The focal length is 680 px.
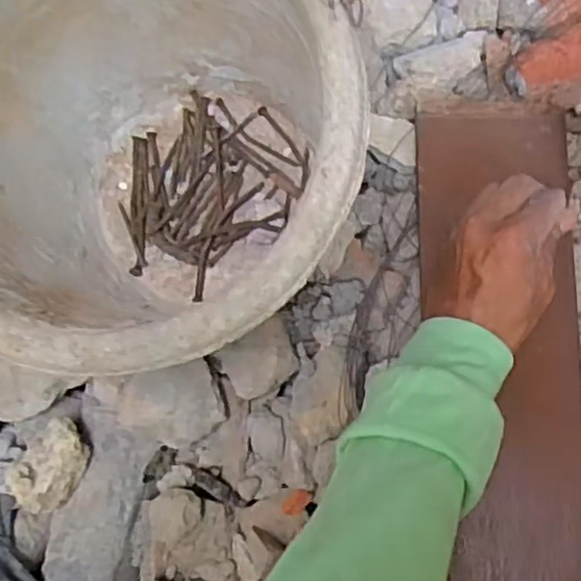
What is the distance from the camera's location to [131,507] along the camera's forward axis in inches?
19.45

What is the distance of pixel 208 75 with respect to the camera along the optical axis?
1.624 feet

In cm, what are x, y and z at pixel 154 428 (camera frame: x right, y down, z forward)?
(-8.9, 9.8, 48.9)

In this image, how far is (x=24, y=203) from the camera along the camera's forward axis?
46.0 centimetres

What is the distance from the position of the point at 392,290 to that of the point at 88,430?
241mm

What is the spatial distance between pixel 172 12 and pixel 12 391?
10.64 inches

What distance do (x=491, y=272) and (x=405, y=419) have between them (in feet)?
0.349

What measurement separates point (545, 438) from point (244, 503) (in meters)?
0.220

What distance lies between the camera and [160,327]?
322mm

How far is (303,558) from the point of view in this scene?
11.42 inches

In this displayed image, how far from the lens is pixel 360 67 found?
334 mm

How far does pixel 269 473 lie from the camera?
49.5 centimetres

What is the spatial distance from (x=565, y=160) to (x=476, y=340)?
0.166 metres

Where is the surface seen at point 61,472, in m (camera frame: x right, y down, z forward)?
(-0.149, 0.126, 0.489)

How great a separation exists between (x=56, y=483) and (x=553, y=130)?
420mm

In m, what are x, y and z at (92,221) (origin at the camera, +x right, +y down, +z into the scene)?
(-0.127, -0.043, 0.507)

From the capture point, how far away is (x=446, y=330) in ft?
1.328

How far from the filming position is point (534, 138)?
46.7cm
